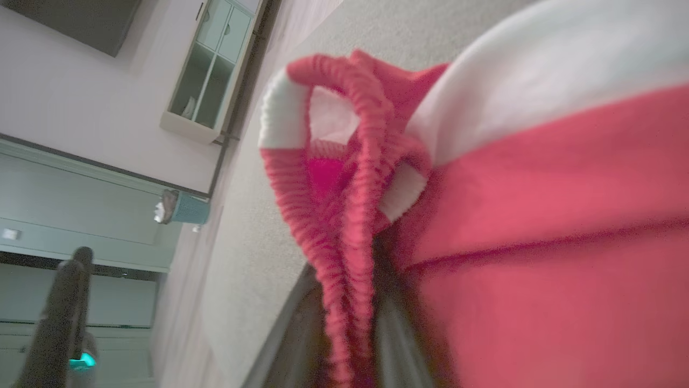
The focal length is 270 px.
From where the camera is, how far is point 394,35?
0.179 meters

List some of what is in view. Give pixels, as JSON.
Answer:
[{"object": "gathered elastic waistband", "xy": [344, 227]}, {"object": "cabinet", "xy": [210, 70]}]

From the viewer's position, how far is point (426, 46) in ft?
0.486

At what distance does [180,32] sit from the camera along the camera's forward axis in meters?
1.778

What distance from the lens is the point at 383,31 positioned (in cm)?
19.4

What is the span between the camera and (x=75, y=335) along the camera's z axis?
174 millimetres
